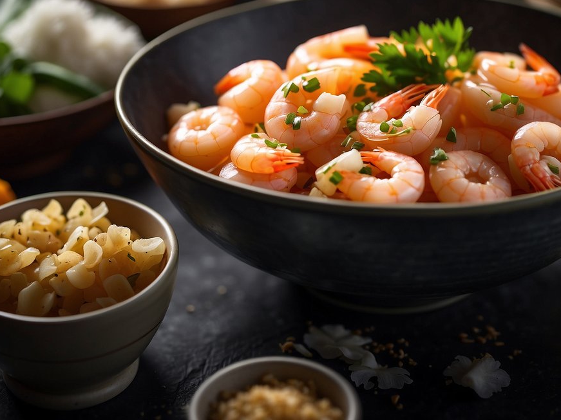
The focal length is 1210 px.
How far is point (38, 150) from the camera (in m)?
0.67
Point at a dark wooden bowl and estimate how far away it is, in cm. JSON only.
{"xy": [417, 229], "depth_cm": 48.5}
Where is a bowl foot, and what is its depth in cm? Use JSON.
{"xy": [385, 302], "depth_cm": 56.8}
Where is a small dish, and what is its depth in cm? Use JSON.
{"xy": [67, 339], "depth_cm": 49.6}
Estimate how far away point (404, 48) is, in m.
0.57
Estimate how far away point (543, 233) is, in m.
0.50
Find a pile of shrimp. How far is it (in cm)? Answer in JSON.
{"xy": [392, 129], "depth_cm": 53.0}
